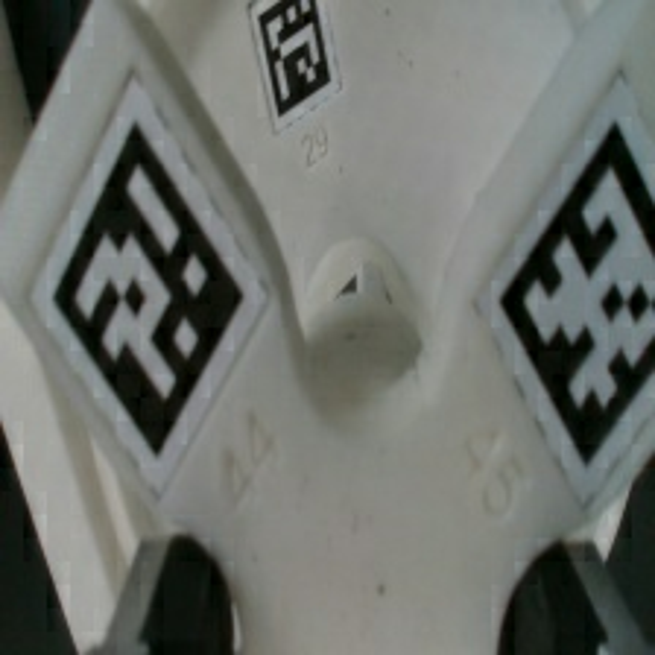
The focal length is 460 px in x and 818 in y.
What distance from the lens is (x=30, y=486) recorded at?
0.552 feet

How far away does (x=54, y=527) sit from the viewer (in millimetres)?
170

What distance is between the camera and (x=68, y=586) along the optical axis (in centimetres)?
17.0

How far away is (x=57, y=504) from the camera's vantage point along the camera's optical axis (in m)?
0.169

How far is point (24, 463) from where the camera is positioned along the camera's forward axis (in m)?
0.167

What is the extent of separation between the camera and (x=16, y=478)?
20.0cm

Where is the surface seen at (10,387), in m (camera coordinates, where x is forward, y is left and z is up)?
(0.164, 0.114, -0.013)

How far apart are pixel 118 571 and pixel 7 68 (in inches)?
4.32

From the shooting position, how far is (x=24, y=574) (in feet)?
0.678

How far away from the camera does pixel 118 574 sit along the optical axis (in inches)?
6.65

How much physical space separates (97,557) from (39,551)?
57 millimetres

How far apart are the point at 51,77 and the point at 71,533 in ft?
0.315

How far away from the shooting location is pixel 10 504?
0.662 ft

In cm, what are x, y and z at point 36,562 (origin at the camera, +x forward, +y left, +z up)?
(20.5, 13.1, -6.0)

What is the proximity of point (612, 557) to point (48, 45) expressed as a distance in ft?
0.811

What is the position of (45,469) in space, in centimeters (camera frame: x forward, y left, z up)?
(16.7, 10.4, -3.0)
